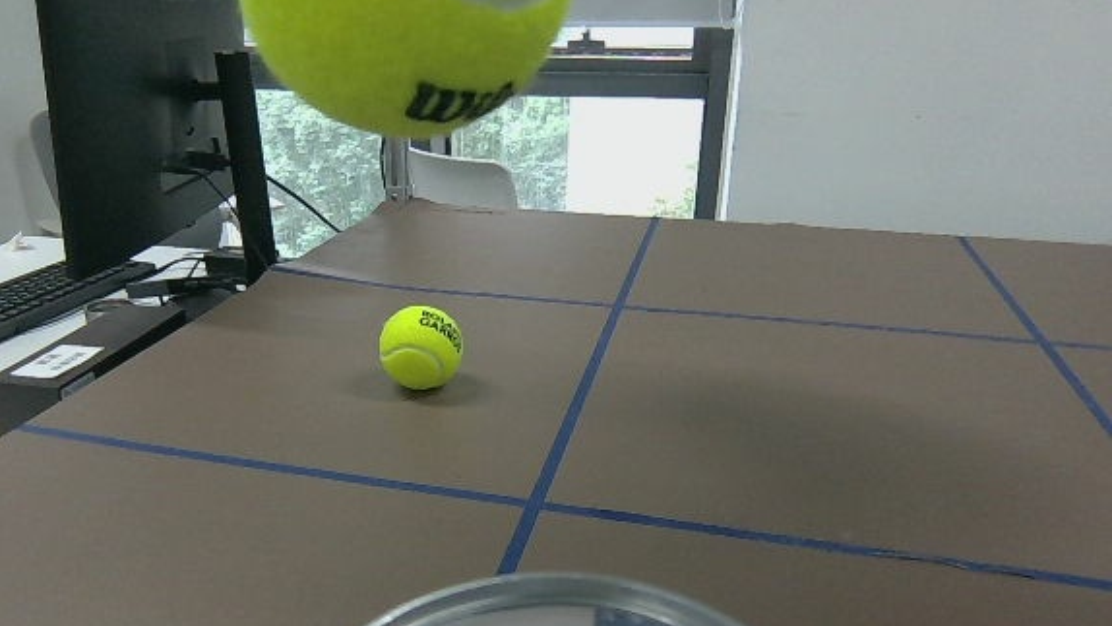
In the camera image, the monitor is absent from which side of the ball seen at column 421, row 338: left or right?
right
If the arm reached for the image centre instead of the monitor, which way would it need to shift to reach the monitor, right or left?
left
